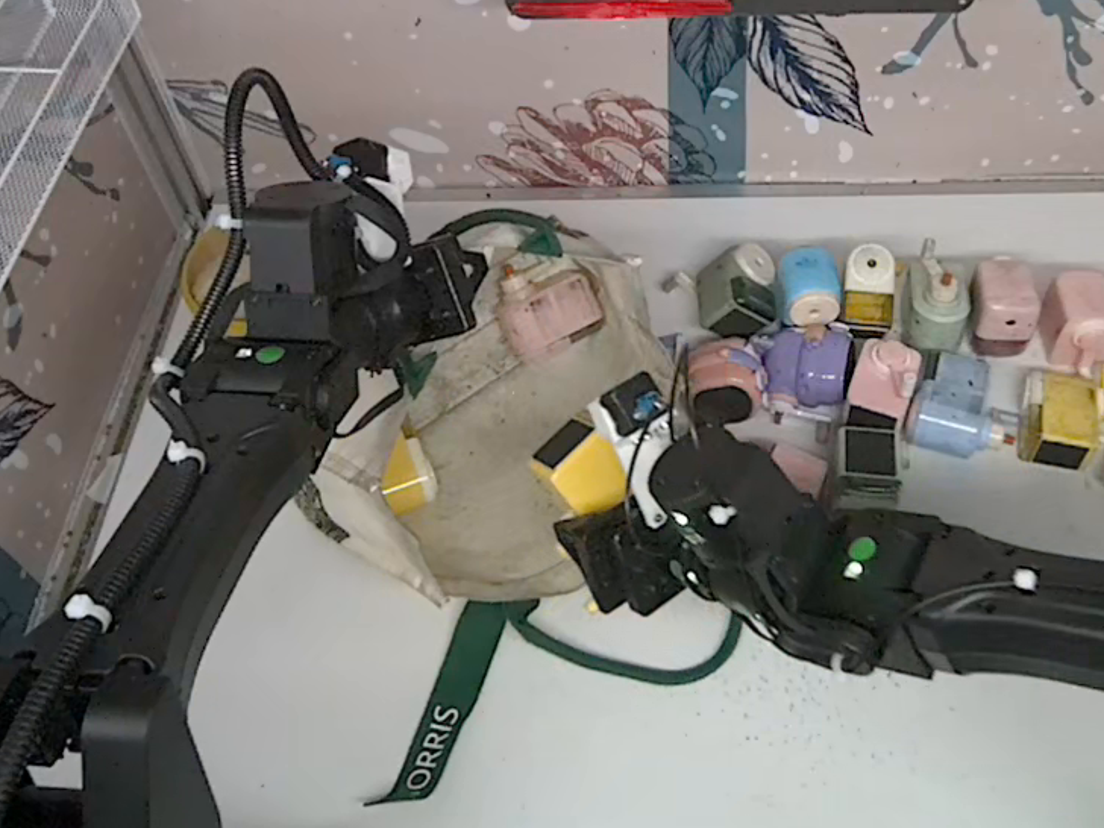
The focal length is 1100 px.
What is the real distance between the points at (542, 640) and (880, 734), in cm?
27.5
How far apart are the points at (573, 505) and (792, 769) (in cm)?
28.3
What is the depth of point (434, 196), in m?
1.271
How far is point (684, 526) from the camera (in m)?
0.608
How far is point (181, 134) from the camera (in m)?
1.208
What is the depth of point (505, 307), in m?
1.043
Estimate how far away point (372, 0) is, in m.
1.092
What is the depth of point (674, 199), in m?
1.278
